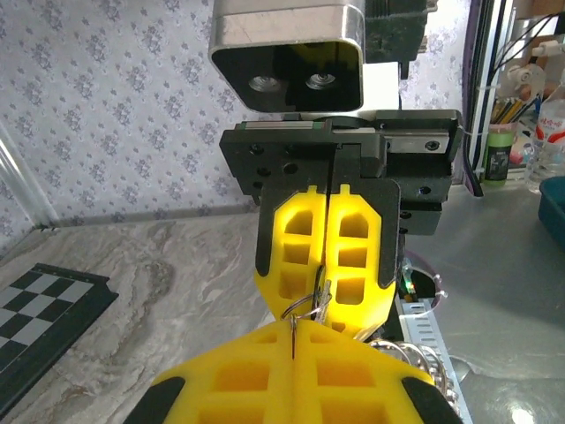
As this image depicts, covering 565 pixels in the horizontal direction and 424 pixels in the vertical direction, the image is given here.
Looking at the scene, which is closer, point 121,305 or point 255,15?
point 255,15

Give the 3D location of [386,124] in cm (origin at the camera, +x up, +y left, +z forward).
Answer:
(3.7, -4.2, 14.6)

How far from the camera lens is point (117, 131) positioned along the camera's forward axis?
755 millimetres

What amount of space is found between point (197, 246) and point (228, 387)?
2.076ft

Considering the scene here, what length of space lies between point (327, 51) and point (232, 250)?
1.948 ft

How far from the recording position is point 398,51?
0.099m

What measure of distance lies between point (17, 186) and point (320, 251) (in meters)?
0.953

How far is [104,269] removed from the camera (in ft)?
2.167

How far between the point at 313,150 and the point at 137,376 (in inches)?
17.81

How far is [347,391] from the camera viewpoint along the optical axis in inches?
2.36

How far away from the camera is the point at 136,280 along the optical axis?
623 mm

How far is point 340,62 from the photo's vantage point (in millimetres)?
91

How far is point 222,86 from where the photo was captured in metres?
0.691

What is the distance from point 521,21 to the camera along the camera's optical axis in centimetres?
56.7

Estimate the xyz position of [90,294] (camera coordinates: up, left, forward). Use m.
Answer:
(-0.131, 0.314, 0.549)

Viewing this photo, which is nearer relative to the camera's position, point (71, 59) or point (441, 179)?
point (441, 179)

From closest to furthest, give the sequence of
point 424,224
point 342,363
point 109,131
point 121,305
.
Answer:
point 342,363 < point 424,224 < point 121,305 < point 109,131

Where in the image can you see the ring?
[299,306]
